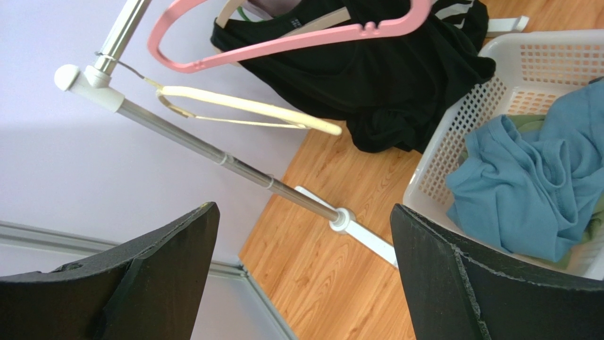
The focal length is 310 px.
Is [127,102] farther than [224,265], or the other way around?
[224,265]

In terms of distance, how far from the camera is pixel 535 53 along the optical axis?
49.2cm

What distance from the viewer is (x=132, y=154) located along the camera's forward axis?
68.2 cm

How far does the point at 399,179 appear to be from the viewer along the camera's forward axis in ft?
2.191

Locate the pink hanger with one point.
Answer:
(284, 43)

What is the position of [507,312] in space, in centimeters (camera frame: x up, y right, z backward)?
(-2.9, 4.2, -6.3)

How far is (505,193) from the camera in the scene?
0.408 meters

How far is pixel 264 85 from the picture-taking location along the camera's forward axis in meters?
0.803

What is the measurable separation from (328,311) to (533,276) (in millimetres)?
667

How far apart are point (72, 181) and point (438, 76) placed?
0.727 meters

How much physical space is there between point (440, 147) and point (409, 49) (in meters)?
0.192

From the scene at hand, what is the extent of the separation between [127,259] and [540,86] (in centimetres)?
66.9

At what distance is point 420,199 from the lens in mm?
529

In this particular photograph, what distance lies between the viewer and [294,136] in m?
0.915

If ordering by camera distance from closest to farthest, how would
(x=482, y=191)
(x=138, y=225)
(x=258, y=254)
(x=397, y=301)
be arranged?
(x=482, y=191) < (x=397, y=301) < (x=138, y=225) < (x=258, y=254)

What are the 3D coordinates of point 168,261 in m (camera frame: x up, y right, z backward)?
(-0.027, -0.043, -0.094)

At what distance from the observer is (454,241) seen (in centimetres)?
9.6

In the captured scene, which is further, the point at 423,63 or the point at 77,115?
the point at 77,115
